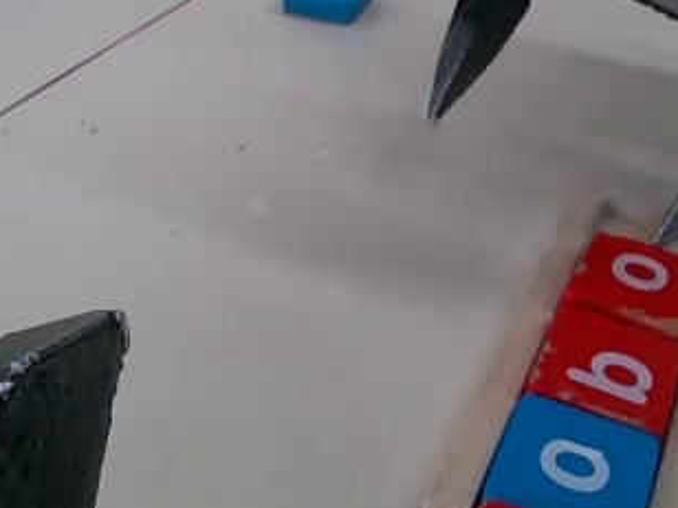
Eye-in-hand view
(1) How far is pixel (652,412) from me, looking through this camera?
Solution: 18.6cm
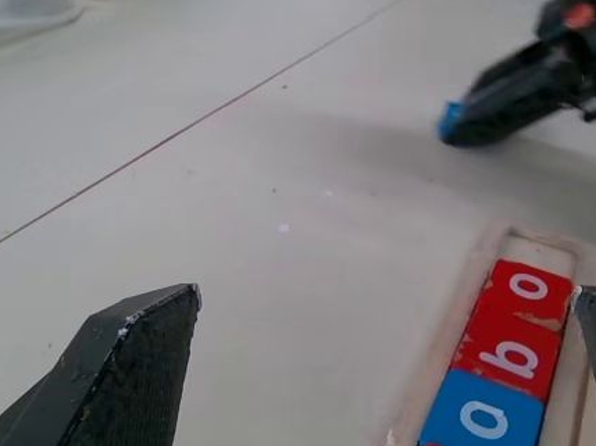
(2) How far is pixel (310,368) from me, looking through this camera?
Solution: 18.0cm
